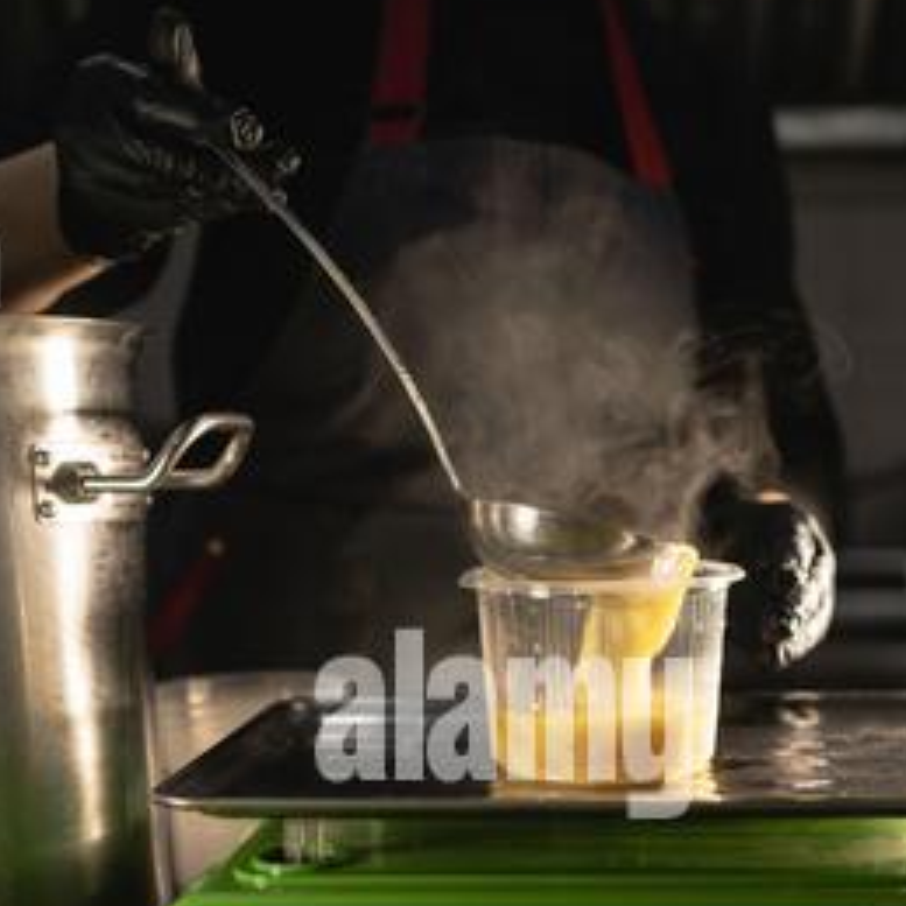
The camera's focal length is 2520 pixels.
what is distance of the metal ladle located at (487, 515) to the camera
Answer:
108.4 centimetres
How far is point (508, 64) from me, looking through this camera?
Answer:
152.5 centimetres
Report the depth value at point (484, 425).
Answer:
151.6 centimetres
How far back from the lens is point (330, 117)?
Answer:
148.6 centimetres
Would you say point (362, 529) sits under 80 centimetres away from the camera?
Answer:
no
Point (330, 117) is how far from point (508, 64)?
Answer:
12.0 centimetres
